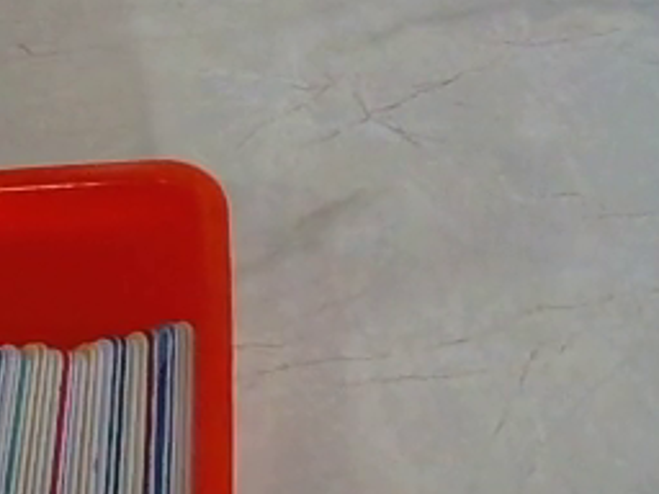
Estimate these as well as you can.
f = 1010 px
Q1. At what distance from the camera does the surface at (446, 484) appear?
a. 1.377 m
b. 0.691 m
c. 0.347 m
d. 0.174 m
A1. d.

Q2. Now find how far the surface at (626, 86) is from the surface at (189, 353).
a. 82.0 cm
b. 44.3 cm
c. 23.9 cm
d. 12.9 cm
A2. d.

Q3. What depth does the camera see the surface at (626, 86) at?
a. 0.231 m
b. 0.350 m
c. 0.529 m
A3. a.

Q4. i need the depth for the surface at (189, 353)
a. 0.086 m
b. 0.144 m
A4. b.

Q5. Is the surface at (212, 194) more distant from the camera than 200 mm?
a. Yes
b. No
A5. b.

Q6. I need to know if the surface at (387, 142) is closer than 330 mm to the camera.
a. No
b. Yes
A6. b.

